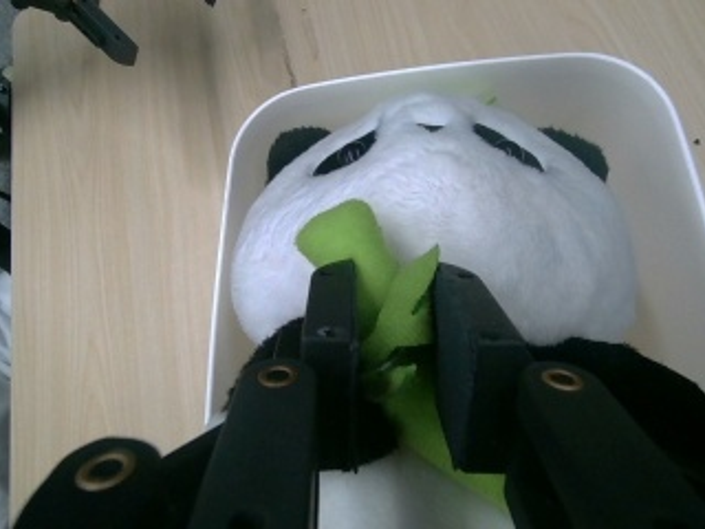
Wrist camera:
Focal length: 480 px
[request] Okay, the point at (183, 397) versus the green felt leaf at pixel (377, 298): which one's closer to the camera?
[reply] the green felt leaf at pixel (377, 298)
[request] At what distance from the camera does the point at (40, 285) appear?
[reply] 378 mm
